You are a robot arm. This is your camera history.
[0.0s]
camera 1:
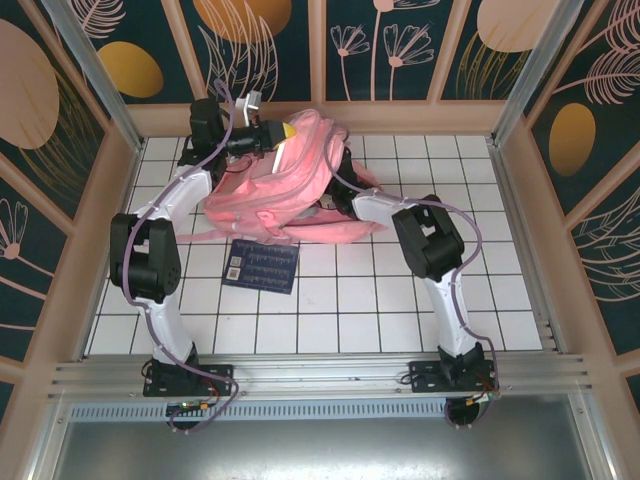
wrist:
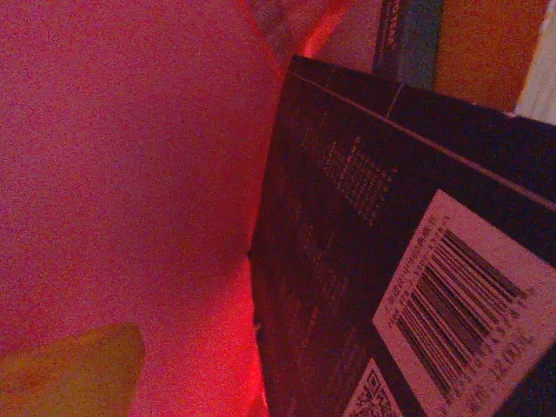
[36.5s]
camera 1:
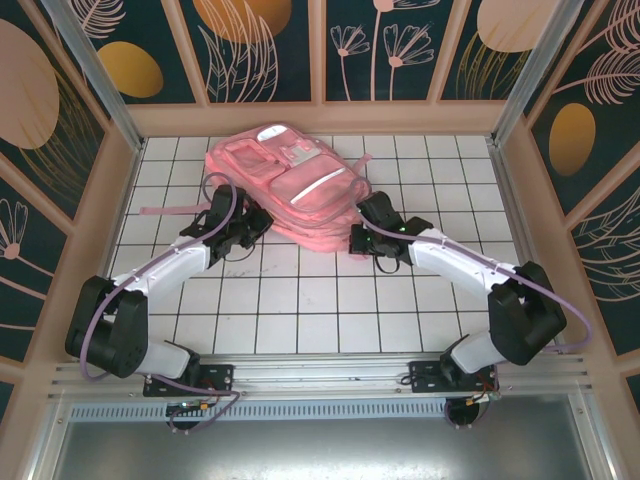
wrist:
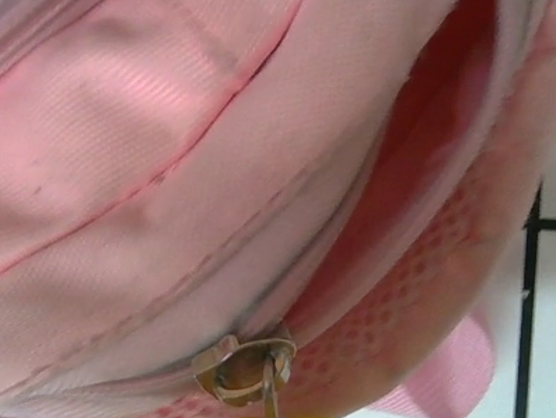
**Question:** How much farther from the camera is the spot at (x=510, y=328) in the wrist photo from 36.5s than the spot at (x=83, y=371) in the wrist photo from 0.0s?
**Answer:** 0.104m

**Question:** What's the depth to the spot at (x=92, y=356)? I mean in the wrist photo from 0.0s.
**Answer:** 0.072m

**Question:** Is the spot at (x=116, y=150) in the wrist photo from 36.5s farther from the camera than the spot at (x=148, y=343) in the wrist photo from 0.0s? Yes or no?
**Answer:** no

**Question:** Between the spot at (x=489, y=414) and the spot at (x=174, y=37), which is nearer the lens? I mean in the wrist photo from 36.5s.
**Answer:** the spot at (x=174, y=37)

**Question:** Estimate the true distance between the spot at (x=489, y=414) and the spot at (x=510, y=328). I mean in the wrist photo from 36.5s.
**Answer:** 0.028m

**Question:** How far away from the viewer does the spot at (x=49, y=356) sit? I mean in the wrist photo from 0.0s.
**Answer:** 0.072m

